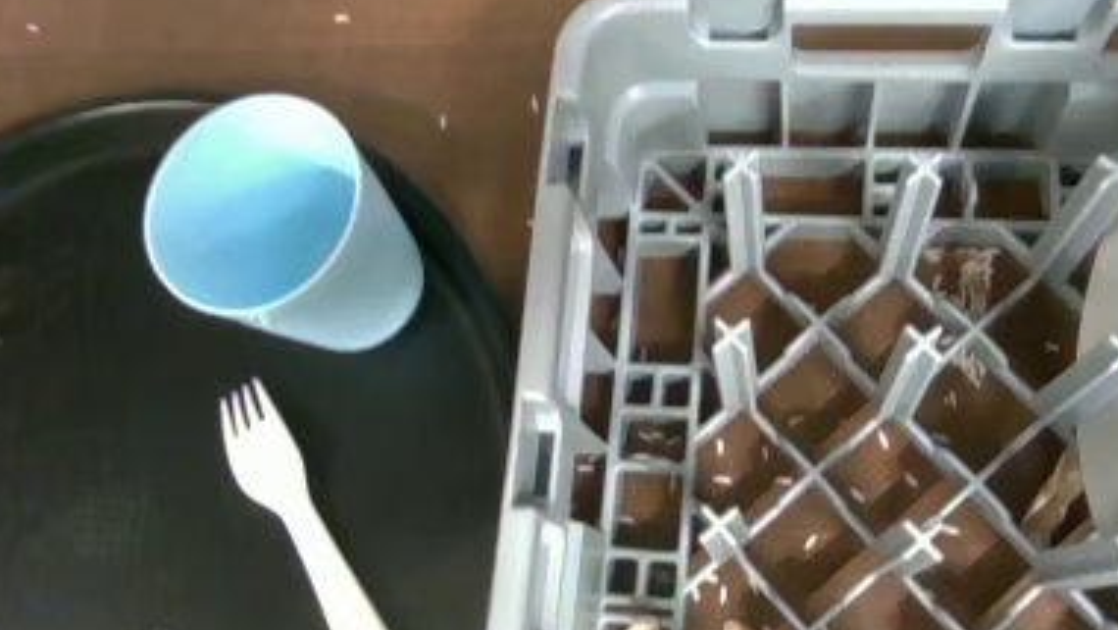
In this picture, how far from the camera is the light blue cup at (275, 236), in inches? 14.0
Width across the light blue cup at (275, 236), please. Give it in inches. 3.6
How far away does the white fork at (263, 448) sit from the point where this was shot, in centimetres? 36.6
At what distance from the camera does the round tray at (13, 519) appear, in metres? 0.384
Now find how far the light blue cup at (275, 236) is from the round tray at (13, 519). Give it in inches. 6.5
